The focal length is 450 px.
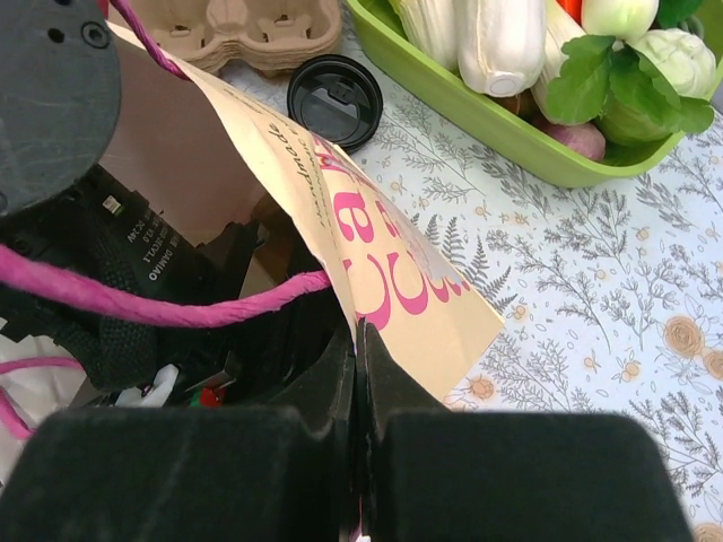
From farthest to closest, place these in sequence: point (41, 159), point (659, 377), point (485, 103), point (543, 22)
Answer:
point (659, 377) → point (485, 103) → point (543, 22) → point (41, 159)

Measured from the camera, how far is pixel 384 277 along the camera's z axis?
0.498 feet

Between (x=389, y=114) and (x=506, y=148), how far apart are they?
12.7cm

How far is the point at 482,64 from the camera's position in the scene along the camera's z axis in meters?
0.35

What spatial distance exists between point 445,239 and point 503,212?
0.225 feet

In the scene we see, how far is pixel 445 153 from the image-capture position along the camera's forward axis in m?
0.46

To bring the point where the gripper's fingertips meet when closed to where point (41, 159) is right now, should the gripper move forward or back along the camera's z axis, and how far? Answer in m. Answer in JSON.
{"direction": "back", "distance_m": 0.070}

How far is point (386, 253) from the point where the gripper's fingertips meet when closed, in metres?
0.03

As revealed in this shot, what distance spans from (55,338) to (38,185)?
0.08 m

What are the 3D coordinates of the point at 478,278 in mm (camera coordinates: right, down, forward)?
(112, 2, 429)

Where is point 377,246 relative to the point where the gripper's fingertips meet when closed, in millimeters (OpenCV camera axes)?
(7, -29, 7)

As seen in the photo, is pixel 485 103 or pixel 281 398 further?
pixel 485 103

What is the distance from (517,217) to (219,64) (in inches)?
12.99

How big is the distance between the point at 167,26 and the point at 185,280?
0.41 meters

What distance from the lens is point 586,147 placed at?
1.307 feet

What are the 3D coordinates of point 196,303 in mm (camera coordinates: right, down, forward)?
(-59, 10, 159)

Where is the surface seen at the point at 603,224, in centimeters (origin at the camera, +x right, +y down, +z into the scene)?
(24.9, -5.3, 45.4)

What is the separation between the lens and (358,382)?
0.10 m

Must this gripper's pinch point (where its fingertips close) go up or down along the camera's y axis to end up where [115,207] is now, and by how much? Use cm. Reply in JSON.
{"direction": "up", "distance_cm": 4.2}

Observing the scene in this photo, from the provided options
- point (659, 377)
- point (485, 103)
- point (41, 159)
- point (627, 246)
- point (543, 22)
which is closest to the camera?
point (41, 159)

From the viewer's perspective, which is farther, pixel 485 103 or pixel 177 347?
pixel 485 103

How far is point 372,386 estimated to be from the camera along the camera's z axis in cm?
9.1

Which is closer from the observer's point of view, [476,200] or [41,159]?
[41,159]

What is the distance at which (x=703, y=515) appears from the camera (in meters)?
0.38

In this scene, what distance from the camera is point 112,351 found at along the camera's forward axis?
0.457 feet

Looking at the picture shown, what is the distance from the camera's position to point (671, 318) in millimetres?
431

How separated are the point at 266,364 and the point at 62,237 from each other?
72 mm
